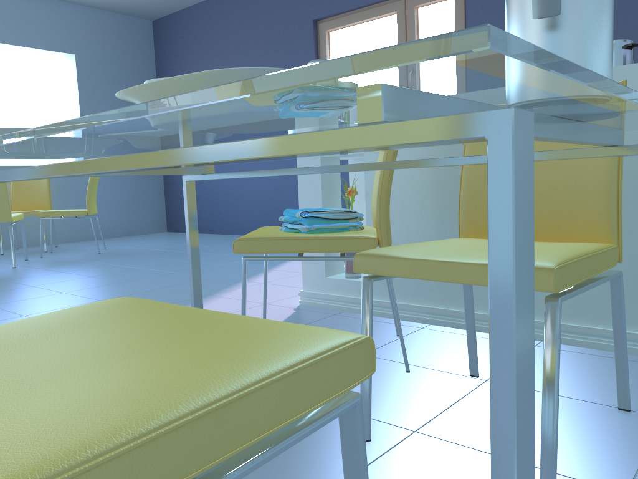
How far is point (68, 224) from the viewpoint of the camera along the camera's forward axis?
5848 mm

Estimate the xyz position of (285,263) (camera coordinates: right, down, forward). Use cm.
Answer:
(-22, 16, 365)

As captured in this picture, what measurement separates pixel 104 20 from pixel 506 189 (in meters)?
6.71

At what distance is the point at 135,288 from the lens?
116 inches

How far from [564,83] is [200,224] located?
6.14m

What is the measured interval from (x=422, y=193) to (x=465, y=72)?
5.39 feet

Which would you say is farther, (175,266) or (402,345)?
(175,266)

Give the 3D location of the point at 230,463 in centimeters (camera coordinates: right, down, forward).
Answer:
(-6, 16, 39)

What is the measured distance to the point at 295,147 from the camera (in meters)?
0.40

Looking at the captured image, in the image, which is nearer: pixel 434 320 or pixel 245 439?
pixel 245 439

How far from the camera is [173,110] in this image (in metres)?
0.43

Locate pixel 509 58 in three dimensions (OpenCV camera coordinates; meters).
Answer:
(0.10, -0.10, 0.29)

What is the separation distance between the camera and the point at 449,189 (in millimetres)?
1877

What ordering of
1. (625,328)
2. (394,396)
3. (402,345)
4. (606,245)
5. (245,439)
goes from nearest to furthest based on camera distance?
1. (245,439)
2. (606,245)
3. (625,328)
4. (394,396)
5. (402,345)

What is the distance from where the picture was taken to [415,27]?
437 cm

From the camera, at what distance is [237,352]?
0.45 metres

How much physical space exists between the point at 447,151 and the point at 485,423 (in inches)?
38.8

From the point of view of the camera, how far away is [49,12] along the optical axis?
5.63 m

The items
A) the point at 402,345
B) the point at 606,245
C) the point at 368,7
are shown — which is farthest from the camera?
the point at 368,7

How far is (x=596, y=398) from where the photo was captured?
126 centimetres

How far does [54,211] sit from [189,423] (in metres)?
4.74

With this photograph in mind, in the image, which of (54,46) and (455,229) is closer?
(455,229)

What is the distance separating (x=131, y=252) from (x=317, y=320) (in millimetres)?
3028
